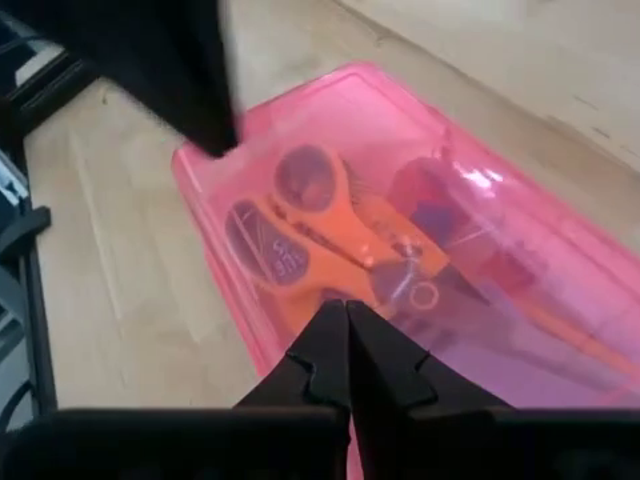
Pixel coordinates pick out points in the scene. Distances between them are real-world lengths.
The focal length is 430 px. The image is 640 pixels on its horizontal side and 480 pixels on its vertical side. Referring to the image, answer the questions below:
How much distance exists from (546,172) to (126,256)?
28.0 cm

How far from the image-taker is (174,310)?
272mm

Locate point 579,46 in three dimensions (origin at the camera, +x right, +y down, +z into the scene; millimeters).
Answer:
(151, -113, 254)

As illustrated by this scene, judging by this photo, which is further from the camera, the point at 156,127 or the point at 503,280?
the point at 156,127

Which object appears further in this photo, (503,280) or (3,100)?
(3,100)

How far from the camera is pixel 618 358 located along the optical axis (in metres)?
0.17

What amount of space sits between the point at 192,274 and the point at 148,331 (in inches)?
1.78

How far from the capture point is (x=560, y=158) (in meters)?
0.22

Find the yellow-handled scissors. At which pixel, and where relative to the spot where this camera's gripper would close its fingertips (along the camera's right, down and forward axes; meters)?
[324, 227], offset (-0.005, -0.027, 0.146)

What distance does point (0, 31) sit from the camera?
51.0cm

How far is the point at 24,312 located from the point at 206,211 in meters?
0.18

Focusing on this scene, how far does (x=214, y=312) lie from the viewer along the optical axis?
259 millimetres

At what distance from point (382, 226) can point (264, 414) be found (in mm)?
210

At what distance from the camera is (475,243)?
21.5 centimetres

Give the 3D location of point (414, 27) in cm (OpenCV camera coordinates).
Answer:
(6.9, -15.7, 32.0)

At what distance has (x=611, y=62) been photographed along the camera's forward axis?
0.24 m

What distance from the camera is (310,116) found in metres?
0.31

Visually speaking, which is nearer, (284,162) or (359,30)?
(284,162)
